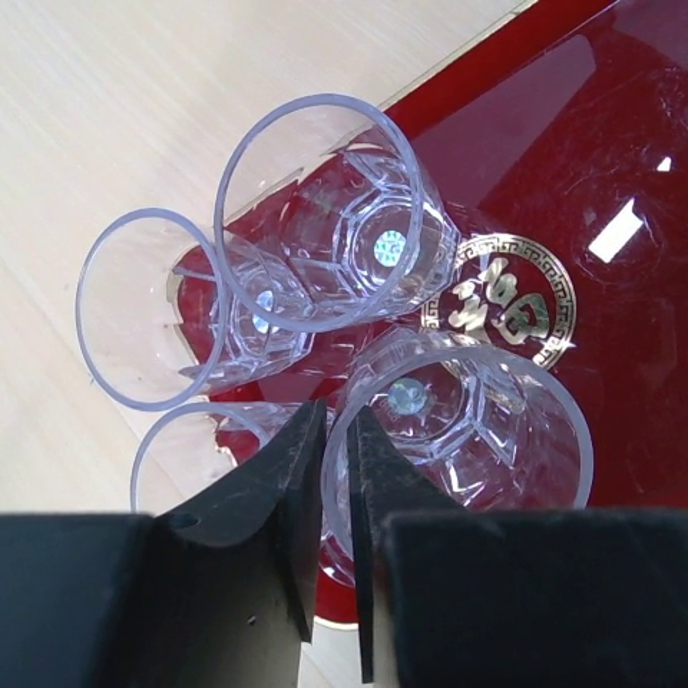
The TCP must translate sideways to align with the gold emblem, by 58 mm to the right.
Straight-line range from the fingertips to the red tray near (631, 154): 128 mm.
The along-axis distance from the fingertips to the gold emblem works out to 65 mm.
